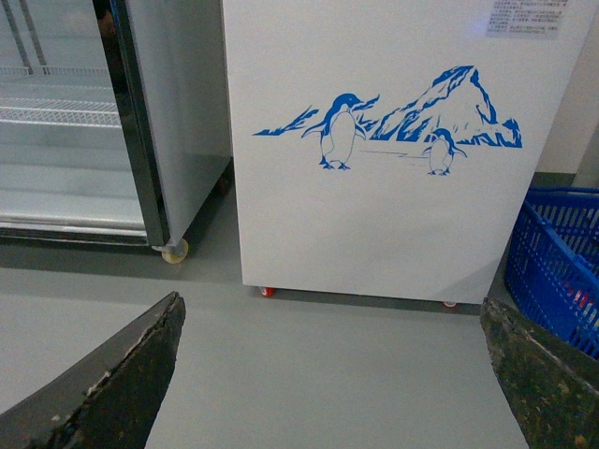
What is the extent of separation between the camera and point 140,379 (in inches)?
3.07

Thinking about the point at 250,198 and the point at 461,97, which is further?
the point at 250,198

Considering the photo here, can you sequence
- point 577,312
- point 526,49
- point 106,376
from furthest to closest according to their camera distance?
point 577,312, point 526,49, point 106,376

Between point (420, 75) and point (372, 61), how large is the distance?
7.5 cm

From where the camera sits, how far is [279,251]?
0.741 metres

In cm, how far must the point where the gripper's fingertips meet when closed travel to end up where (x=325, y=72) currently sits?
52.8

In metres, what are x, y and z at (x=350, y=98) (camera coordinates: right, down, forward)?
(0.079, -0.203, 0.576)

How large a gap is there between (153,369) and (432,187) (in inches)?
24.29

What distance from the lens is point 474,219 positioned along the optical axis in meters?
0.658

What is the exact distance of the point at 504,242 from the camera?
0.684 meters

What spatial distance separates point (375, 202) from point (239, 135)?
263 millimetres

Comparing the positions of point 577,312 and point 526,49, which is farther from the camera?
point 577,312

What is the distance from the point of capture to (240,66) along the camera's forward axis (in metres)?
0.573

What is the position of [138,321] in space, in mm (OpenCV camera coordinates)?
(-37, 21, 85)

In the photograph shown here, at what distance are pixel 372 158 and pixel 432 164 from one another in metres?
0.100

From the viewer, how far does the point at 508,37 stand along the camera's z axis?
1.680 ft

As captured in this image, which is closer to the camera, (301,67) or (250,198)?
(301,67)

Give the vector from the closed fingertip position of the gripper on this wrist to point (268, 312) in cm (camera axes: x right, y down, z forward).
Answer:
(-7.4, 15.5, 69.0)

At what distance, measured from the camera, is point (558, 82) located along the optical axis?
0.528 m

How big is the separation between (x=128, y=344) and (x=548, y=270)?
0.810 meters

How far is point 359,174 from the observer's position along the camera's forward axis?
0.636 m

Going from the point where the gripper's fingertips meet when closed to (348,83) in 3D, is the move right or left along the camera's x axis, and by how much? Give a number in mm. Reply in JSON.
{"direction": "right", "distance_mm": 66}

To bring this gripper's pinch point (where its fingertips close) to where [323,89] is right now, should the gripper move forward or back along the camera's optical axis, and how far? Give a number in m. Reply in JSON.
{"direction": "forward", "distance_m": 0.472}

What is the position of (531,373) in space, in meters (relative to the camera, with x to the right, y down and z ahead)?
(0.050, 0.031, 0.080)

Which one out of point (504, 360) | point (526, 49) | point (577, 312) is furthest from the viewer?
point (577, 312)

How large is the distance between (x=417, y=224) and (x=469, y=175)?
12.1 centimetres

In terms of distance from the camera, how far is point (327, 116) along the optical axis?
1.946 feet
